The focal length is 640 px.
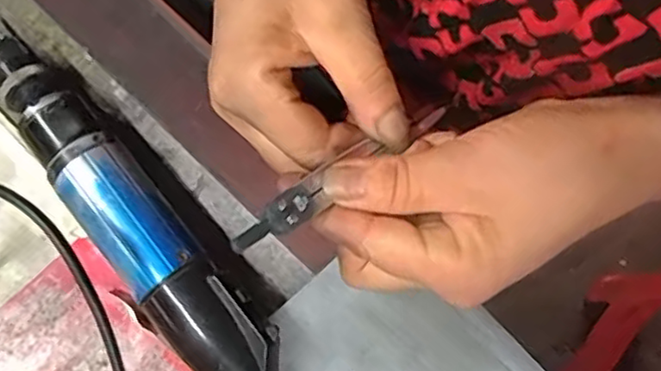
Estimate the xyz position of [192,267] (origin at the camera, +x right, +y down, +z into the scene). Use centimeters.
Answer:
(-6.2, 3.7, 28.2)

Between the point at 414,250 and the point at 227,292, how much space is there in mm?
93

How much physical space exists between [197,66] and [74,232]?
109mm

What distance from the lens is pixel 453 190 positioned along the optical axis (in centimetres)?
23.0

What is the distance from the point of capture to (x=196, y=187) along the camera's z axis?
332 mm

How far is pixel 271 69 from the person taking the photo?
0.24 m

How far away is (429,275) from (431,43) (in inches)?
4.11

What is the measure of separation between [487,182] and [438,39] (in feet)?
0.26

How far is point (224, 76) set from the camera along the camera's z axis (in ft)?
0.81

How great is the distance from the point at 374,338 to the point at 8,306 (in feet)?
0.60

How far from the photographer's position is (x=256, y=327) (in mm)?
279

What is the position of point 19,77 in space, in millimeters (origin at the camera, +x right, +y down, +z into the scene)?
(-149, -50, 310)

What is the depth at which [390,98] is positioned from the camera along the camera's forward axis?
0.26 meters

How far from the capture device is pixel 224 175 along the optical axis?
335 millimetres

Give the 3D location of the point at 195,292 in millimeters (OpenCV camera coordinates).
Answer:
(-61, 48, 279)

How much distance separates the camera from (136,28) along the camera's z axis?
353 mm

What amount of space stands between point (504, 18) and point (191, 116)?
168 millimetres

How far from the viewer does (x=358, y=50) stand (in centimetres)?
24.6
